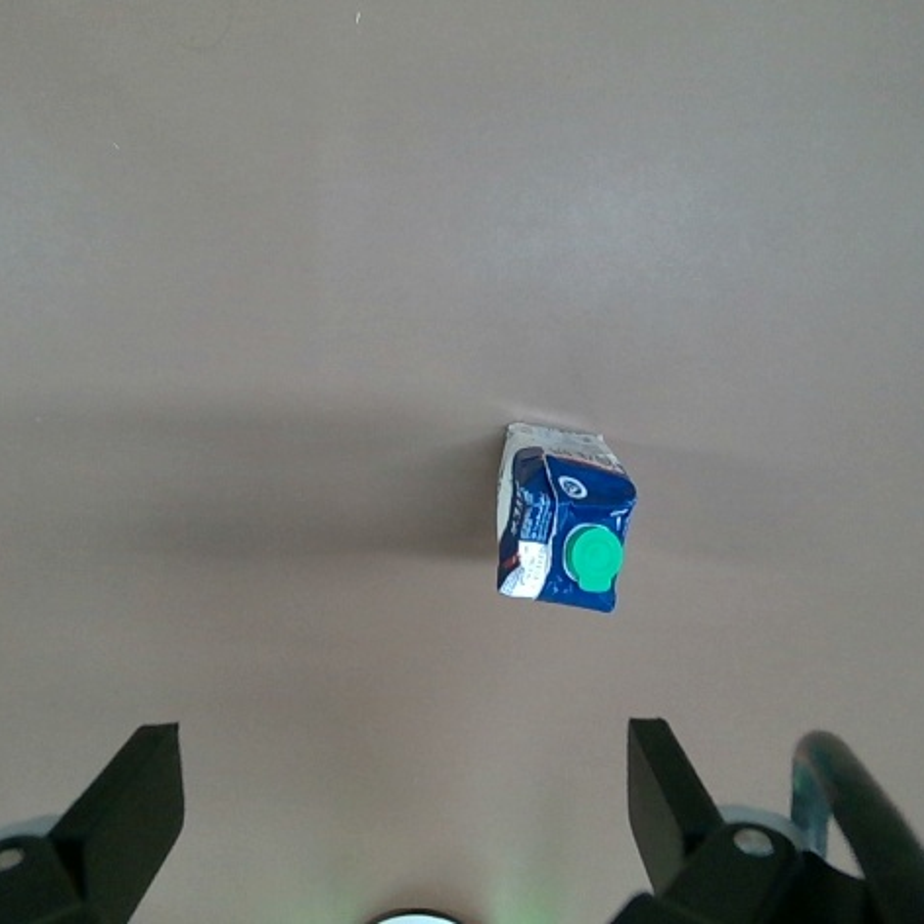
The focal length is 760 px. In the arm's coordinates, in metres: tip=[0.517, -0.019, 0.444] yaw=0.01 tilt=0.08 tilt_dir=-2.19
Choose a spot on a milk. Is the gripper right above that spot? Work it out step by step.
Milk: pixel (564, 519)
Going straight down, the gripper lands at: (463, 430)
Error right in the image ≈ 0.061 m
Error up in the image ≈ -0.022 m
Image right, in the arm's axes = (cos(yaw), sin(yaw)) = (cos(0.01), sin(0.01)) = (1.000, 0.010)
Image up, in the arm's axes = (-sin(yaw), cos(yaw)) = (-0.010, 1.000)
Move = error right · image right + error up · image up = 0.061 · (1.000, 0.010) + (-0.022) · (-0.010, 1.000) = (0.061, -0.021) m
Target = tip + move = (0.517, -0.019) + (0.061, -0.021) = (0.578, -0.040) m
Distance to move = √(0.061² + (-0.021)²) = 0.065 m
Lined up (within 0.02 m)? 0.065 ≥ 0.02, so no
